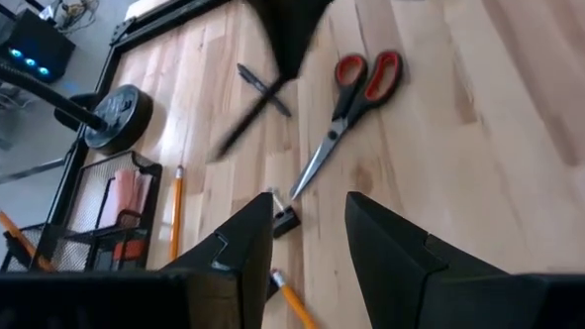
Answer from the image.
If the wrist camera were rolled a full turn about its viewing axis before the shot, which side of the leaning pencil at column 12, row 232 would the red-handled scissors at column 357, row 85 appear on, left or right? Right.
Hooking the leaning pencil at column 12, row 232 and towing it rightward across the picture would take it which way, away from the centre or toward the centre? Toward the centre.
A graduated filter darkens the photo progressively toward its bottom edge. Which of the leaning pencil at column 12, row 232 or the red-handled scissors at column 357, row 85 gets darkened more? The leaning pencil.
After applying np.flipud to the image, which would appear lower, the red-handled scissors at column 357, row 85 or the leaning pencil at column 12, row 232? The red-handled scissors.
